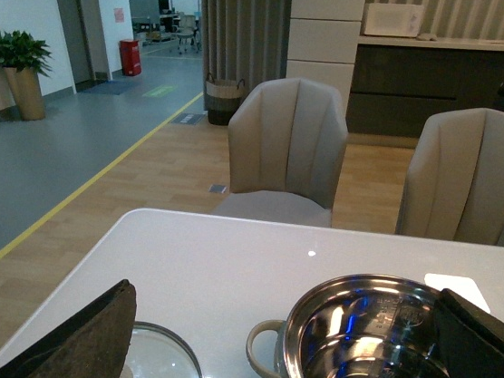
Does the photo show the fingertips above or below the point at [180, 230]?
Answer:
below
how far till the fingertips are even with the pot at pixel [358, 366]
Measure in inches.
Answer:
8.3 inches
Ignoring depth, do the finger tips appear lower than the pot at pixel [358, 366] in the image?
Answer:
no
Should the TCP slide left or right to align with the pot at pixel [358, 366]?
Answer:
right
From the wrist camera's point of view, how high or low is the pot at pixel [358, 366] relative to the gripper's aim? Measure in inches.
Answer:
11.9 inches down
